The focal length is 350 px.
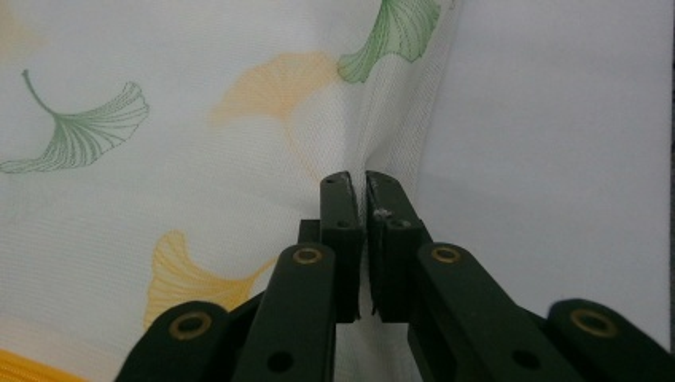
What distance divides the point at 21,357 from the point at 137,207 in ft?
0.206

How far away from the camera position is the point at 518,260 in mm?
117

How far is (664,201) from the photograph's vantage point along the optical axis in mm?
115

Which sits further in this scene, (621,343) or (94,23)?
(94,23)

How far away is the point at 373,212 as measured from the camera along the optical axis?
8.4cm

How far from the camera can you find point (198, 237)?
12.7 centimetres

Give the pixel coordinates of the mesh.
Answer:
(239,144)

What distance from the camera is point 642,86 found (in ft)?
0.407

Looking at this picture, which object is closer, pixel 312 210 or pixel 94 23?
pixel 312 210

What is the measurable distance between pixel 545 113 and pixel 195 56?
145mm

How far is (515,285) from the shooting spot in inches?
4.55

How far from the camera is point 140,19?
0.531 feet

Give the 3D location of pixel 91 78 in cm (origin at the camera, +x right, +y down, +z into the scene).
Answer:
(-11.0, -5.0, 15.4)

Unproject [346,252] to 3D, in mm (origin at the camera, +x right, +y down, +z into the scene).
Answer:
(2, 14, 78)

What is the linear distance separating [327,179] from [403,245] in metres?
0.034

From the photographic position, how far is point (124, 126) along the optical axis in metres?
0.145

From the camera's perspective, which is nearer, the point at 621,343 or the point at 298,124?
the point at 621,343

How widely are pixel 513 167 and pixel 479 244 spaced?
1.23 inches
